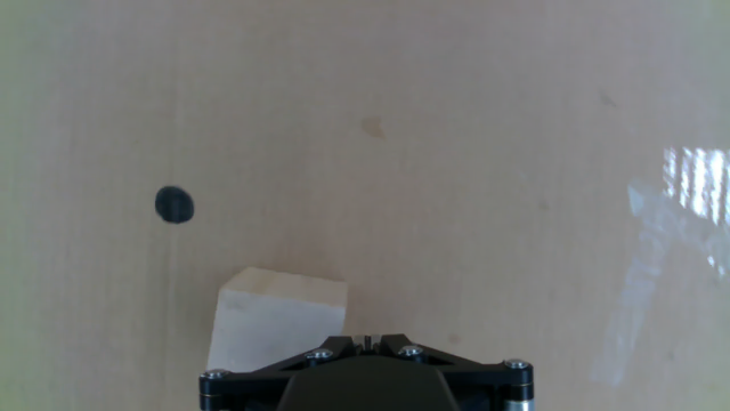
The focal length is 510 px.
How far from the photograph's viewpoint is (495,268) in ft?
0.97

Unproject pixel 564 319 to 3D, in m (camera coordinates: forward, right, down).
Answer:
(0.299, 0.113, 0.061)

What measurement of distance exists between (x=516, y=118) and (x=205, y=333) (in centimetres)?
21.4

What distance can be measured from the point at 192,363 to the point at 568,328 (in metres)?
0.22

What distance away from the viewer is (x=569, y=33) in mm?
287

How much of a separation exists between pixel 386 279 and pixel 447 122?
0.313 ft

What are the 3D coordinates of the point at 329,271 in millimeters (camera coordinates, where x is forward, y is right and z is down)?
(294, -23, 33)

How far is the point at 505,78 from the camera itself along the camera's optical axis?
28.8cm

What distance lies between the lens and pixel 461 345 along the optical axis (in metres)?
0.30

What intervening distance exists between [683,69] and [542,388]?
19.8cm

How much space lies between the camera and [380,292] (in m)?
0.30

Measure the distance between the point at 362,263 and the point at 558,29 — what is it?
0.17m

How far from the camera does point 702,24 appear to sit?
0.29 m

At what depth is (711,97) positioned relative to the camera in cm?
29.1

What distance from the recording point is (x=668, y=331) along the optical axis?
0.987 feet

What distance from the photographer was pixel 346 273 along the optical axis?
0.965 feet

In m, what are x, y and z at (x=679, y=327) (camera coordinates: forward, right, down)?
(0.301, 0.180, 0.066)

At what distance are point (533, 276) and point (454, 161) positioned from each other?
8.1 cm
